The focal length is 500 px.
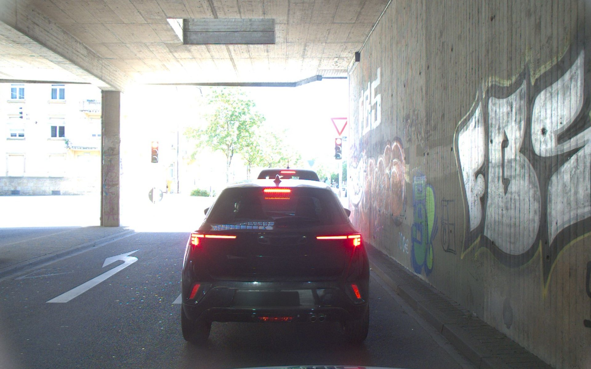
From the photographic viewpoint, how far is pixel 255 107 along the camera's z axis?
55562mm

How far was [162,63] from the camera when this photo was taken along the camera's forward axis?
14.5 meters

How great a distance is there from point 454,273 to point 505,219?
1.66m

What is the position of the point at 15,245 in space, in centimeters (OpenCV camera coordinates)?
(-611, 132, 1066)

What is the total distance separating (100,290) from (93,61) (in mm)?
7960

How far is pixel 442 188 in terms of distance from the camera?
6.85 m

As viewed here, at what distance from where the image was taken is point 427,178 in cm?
754

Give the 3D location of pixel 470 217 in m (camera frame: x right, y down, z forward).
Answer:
(1.97, 0.39, 5.75)

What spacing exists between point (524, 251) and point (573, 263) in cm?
78

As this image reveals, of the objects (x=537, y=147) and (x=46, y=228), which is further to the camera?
(x=46, y=228)

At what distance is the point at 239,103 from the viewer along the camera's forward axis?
180 feet

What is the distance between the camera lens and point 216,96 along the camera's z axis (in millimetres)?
54345

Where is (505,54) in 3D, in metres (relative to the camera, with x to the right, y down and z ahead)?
(2.04, -1.21, 4.94)

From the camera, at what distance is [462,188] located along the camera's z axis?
6111 millimetres

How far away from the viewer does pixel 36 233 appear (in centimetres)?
1434

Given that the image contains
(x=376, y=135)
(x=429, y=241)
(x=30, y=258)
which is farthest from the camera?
(x=376, y=135)

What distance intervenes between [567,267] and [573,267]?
0.26 feet

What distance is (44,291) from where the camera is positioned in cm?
687

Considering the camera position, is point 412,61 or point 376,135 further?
point 376,135

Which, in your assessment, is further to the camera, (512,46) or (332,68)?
(332,68)

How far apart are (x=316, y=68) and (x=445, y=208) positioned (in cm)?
951

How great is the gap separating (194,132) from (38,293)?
166 ft

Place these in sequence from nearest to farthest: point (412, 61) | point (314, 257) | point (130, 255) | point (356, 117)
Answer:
point (314, 257) < point (412, 61) < point (130, 255) < point (356, 117)
